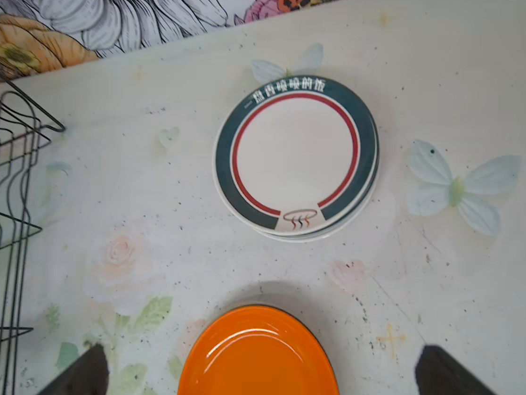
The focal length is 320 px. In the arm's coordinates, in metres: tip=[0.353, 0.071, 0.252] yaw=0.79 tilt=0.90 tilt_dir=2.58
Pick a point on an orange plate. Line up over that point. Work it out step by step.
Orange plate: at (257, 391)
Going straight down, the gripper lands at: (325, 337)
Gap right in the picture ≈ -0.065 m
Gap up in the picture ≈ -0.042 m
Picture right, in the arm's axes = (cos(yaw), sin(yaw)) = (cos(0.79), sin(0.79)) = (0.704, 0.710)
Picture up, in the arm's axes = (-sin(yaw), cos(yaw)) = (-0.710, 0.704)
Move = gap right × picture right + gap up × picture up = -0.065 × (0.704, 0.710) + (-0.042) × (-0.710, 0.704) = (-0.016, -0.076) m
New position = tip + move = (0.353, 0.071) + (-0.016, -0.076) = (0.337, -0.005) m
Length of the move = √((-0.016)² + (-0.076)²) = 0.078 m
Already lined up (within 0.02 m)? 0.078 ≥ 0.02, so no
